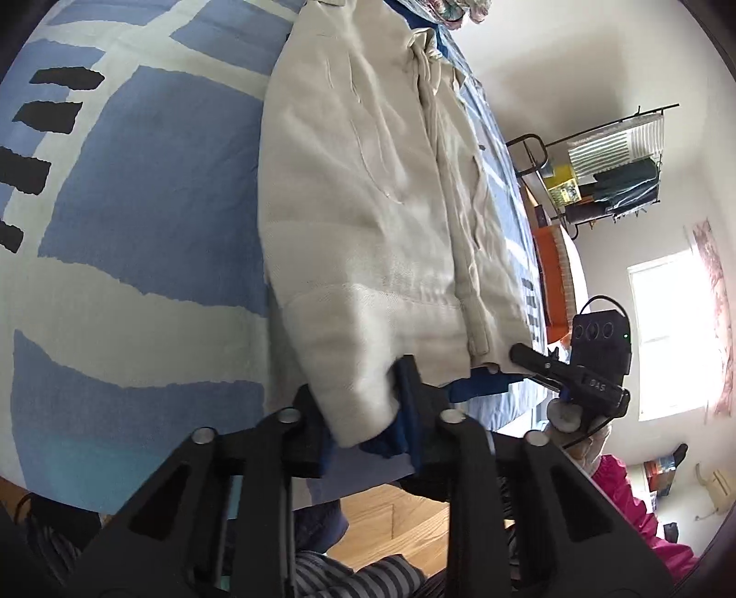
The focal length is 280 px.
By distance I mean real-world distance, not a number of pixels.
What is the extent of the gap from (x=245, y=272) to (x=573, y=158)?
239.8 centimetres

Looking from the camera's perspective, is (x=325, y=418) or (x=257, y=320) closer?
(x=325, y=418)

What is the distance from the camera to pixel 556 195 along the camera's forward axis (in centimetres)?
194.0

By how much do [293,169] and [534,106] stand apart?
7.979 ft

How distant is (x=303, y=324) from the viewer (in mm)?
98

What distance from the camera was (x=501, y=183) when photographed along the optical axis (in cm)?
44.4

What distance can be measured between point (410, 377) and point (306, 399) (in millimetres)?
39

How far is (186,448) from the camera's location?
5.9cm

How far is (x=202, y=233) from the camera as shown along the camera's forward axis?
0.356 ft

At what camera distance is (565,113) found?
1.552m

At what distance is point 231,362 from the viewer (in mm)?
106

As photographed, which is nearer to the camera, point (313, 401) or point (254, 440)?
point (254, 440)

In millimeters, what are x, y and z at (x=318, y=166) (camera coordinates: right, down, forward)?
(-23, -56, 116)

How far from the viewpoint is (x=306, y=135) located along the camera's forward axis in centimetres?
11.7

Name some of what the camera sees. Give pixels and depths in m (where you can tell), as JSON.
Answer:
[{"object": "bright window", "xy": [667, 330]}, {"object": "blue-and-cream bed cover", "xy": [138, 184], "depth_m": 0.086}, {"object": "cream jacket", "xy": [368, 193]}, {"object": "clothes rack", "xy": [611, 170]}]

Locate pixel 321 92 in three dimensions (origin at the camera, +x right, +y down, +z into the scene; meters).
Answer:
(-0.028, -0.115, 0.133)

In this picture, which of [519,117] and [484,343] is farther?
[519,117]

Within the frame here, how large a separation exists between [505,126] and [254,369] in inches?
99.90
